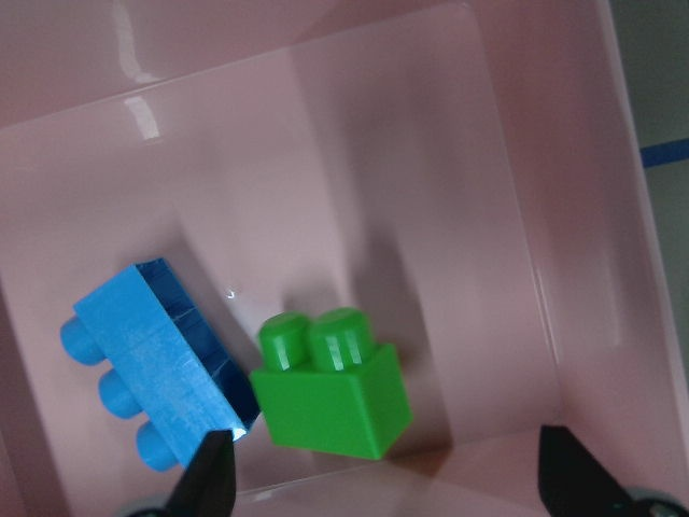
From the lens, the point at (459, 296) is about 26 centimetres away.
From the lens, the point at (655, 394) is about 17 centimetres away.
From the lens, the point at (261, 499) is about 27 centimetres away.
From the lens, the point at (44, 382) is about 27 centimetres away.
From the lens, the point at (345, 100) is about 25 centimetres away.
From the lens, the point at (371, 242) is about 26 centimetres away.
